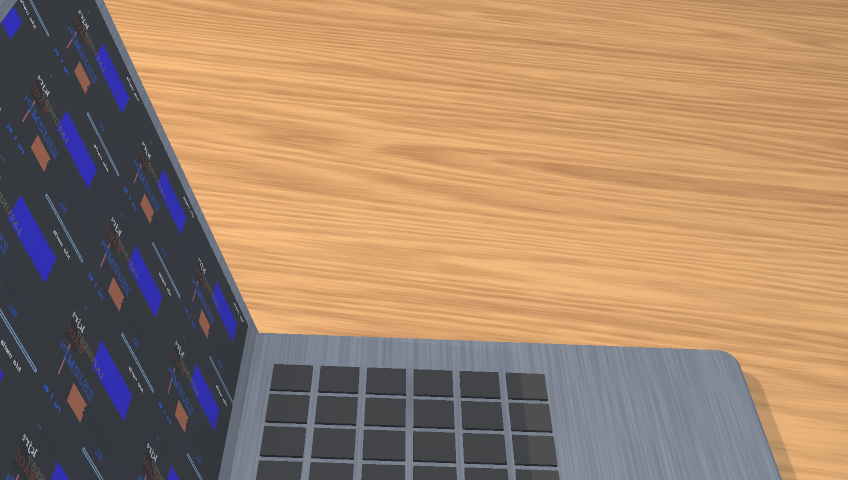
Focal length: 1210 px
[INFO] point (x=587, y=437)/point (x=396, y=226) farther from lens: point (x=396, y=226)
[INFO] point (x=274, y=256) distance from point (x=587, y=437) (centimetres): 19
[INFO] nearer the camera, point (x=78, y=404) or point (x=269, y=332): point (x=78, y=404)
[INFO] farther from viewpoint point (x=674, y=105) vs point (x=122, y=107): point (x=674, y=105)
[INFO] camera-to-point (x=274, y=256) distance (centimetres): 58
